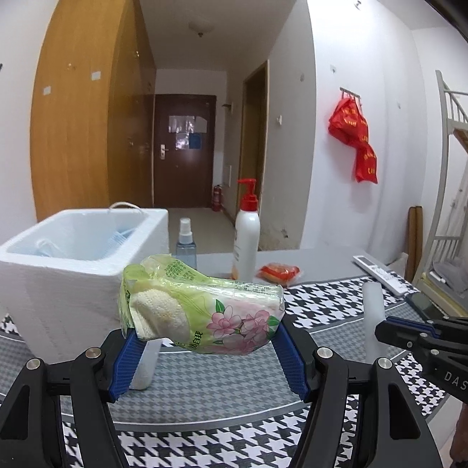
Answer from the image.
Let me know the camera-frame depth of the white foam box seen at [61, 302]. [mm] Approximately 155 millimetres.
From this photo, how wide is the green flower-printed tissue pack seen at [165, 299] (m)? Maybe 0.038 metres.
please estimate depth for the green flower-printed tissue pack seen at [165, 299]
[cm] The camera is 9.7 centimetres from the green flower-printed tissue pack seen at [165, 299].
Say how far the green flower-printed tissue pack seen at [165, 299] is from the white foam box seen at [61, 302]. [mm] Around 123 millimetres, point to point.
